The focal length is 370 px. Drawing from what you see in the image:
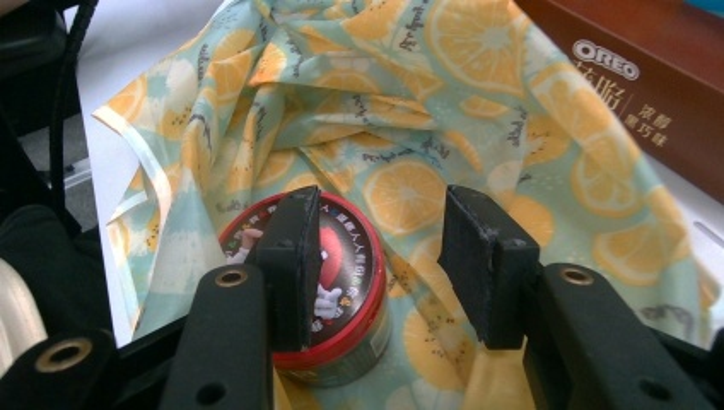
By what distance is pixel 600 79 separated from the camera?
0.219m

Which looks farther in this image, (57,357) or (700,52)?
(700,52)

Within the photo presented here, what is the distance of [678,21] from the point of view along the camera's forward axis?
0.644 feet

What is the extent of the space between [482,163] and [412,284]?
69 mm

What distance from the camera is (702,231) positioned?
0.190 m

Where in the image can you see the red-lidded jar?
(323, 286)

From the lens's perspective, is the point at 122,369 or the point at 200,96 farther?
the point at 200,96

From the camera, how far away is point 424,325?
0.585 feet

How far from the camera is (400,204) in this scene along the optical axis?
21.9 centimetres

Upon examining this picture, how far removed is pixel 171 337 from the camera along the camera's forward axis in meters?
0.067

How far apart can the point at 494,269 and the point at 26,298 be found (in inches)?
11.35

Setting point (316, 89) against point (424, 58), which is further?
point (316, 89)

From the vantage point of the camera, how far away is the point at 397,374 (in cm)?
17.0

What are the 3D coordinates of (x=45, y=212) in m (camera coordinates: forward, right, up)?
(0.320, -0.274, -0.006)

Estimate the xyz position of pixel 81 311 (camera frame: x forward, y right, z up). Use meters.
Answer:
(0.243, -0.185, -0.070)

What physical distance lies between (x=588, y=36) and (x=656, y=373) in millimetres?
220

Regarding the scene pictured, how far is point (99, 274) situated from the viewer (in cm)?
28.1

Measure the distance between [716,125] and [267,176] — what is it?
0.797 ft
